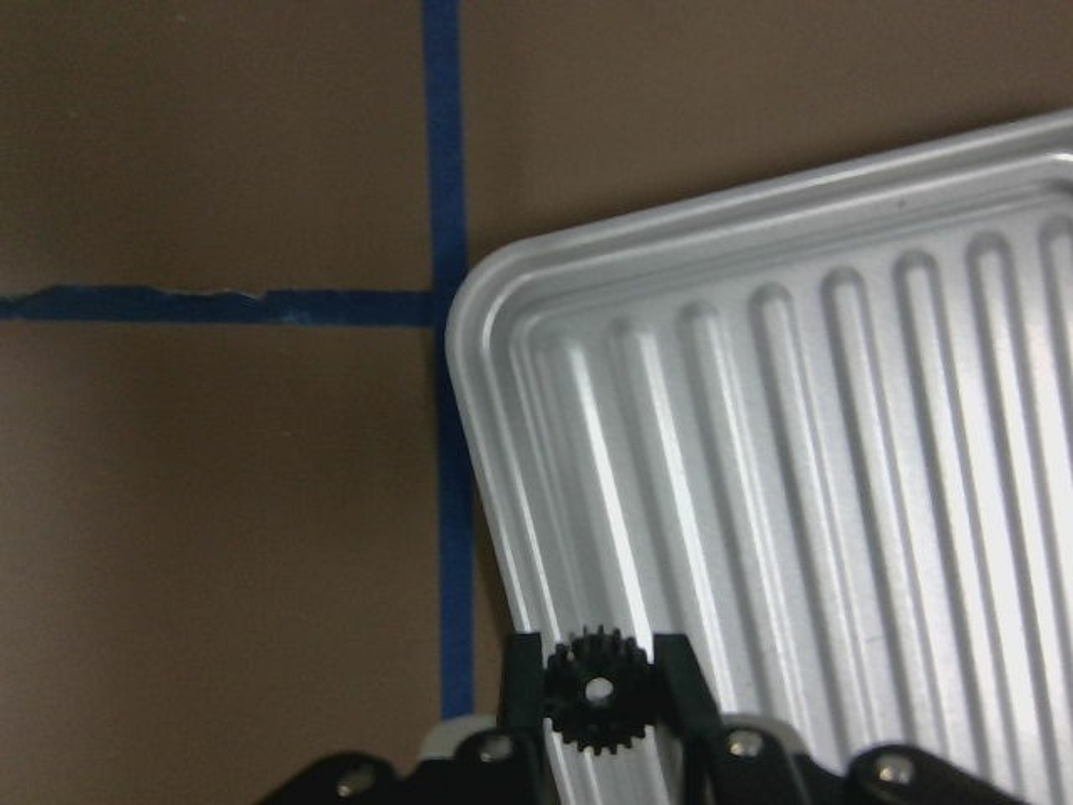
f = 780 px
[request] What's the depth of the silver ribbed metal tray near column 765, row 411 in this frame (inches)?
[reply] 8.9 in.
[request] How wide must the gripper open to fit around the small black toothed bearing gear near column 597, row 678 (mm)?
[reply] 19 mm.
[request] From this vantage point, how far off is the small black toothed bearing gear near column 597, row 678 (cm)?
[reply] 14.4 cm.
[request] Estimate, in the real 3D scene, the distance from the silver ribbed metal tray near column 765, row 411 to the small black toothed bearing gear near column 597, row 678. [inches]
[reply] 4.3 in.
